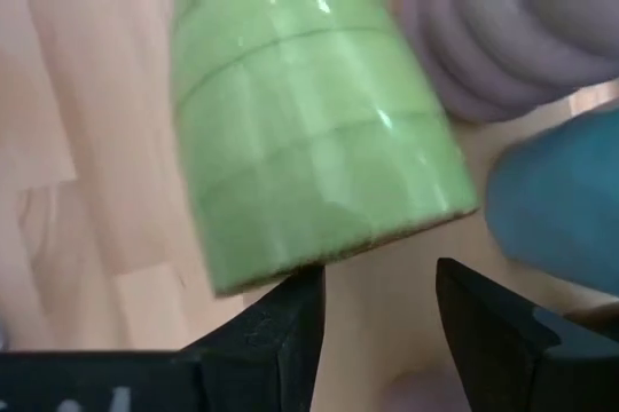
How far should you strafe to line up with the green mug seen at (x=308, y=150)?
0.020 metres left.
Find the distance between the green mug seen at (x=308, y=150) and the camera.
0.086 metres.
